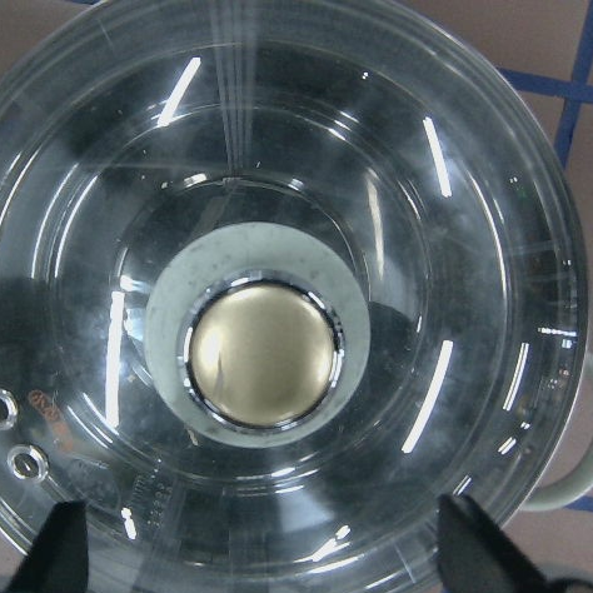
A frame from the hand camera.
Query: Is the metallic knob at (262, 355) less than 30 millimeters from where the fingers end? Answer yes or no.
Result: no
